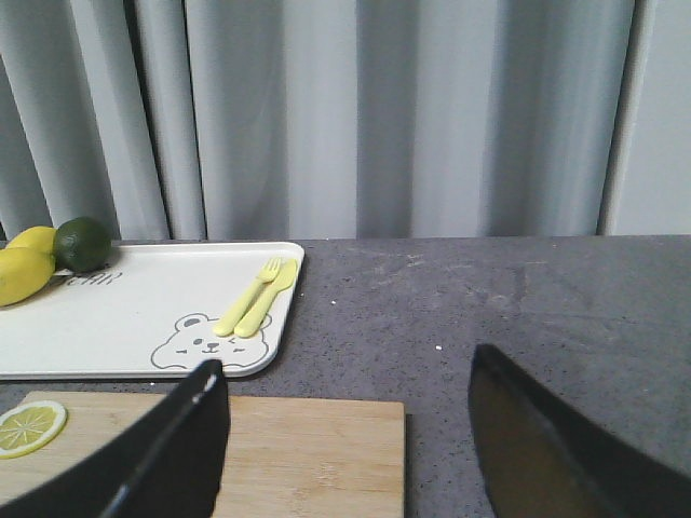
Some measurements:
Between the lemon @ (29, 425) and the wooden board @ (306, 458), my fingertips are closest to the wooden board.
